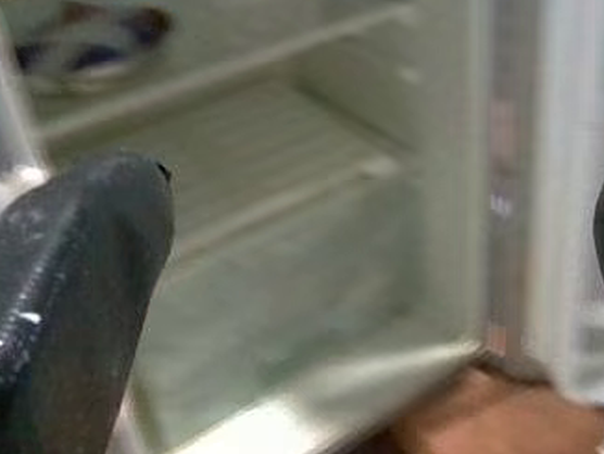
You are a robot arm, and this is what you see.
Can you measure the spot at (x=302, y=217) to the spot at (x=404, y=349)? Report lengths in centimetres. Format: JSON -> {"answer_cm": 24.5}
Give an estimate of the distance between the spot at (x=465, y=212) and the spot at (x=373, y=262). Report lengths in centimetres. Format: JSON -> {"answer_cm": 12.6}
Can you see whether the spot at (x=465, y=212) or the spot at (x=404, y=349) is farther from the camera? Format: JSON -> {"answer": "spot at (x=404, y=349)"}
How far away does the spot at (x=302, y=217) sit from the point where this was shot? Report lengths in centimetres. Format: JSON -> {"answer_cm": 72.9}
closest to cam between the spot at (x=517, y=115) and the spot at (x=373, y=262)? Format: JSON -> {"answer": "spot at (x=517, y=115)"}
